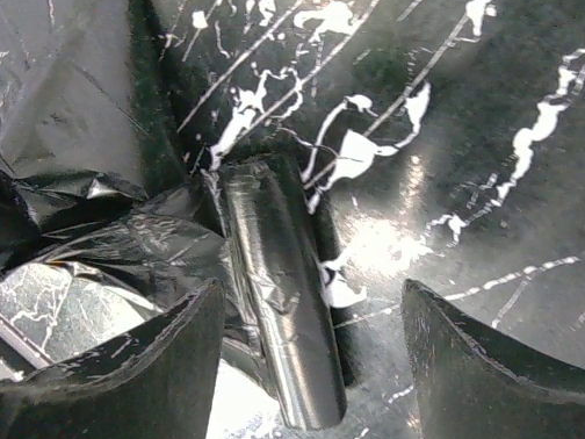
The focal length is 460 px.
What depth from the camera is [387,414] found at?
21.1 centimetres

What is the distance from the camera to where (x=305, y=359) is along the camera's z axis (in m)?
0.187

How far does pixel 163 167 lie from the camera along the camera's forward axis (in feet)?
0.617

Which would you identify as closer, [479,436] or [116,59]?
[479,436]

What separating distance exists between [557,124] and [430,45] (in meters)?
0.048

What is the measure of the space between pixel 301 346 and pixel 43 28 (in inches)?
7.24

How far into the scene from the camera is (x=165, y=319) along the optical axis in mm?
109

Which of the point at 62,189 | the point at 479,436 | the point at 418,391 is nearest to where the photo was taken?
the point at 479,436

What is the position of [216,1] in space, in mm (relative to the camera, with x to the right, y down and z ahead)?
(-29, -82, 175)

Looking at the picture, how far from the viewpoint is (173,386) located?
9.4 cm

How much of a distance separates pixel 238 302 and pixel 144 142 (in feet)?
0.249

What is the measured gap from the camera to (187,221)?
185 millimetres

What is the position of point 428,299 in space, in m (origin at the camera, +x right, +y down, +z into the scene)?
(0.036, 0.021, 0.119)

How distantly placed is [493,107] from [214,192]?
0.351ft

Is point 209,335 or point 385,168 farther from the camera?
point 385,168

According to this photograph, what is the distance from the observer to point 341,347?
0.208 meters

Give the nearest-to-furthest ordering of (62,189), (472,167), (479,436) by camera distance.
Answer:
(479,436) < (472,167) < (62,189)

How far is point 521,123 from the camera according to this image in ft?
0.474

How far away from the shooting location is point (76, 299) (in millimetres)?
280

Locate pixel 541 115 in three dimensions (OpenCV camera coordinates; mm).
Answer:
(80, -33, 141)

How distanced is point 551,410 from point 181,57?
0.592 ft

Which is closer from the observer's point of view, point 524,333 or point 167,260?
point 524,333

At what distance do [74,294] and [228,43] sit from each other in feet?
0.605
